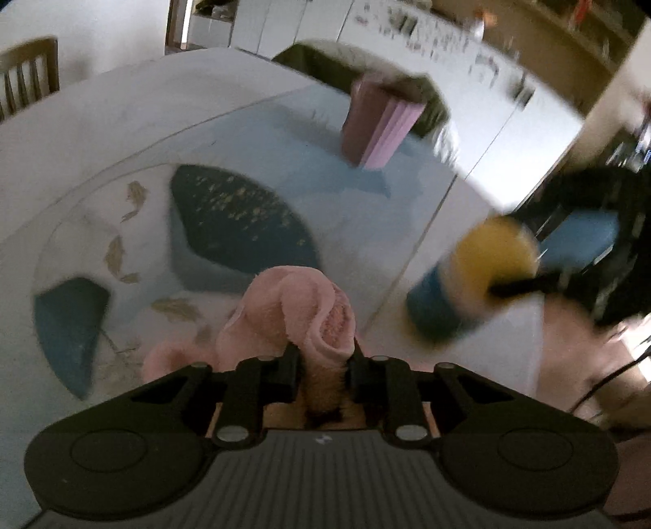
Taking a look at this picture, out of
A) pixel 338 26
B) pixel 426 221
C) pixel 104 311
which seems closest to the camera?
pixel 104 311

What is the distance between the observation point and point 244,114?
354mm

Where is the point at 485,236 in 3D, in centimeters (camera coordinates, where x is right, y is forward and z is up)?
(10.1, 17.1, 2.2)

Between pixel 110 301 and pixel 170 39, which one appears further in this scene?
pixel 170 39

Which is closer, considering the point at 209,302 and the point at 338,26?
the point at 209,302

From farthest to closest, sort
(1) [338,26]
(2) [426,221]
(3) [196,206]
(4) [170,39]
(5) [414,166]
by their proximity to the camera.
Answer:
1. (4) [170,39]
2. (1) [338,26]
3. (5) [414,166]
4. (2) [426,221]
5. (3) [196,206]

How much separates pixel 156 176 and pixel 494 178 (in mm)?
2008

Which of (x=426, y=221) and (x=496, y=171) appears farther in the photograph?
(x=496, y=171)

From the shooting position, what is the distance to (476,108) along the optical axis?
148.8 centimetres

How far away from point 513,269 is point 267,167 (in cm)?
25.2

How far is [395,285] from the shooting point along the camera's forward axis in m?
0.265

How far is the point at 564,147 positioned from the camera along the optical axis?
1304 millimetres

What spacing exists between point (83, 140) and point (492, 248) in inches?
16.56

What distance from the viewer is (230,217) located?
0.830 feet

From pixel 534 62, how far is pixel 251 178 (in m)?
2.129

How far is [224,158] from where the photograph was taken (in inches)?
11.57

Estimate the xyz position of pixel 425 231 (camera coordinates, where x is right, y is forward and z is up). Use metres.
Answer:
(0.114, 0.324, 0.044)

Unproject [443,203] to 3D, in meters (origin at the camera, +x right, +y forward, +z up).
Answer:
(0.157, 0.371, 0.088)

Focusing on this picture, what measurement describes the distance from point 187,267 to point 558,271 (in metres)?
0.240

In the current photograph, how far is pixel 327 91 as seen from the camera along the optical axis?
47.5 centimetres

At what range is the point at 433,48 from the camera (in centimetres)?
137.8

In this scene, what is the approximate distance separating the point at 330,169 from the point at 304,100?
180 mm

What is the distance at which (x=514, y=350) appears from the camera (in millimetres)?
268
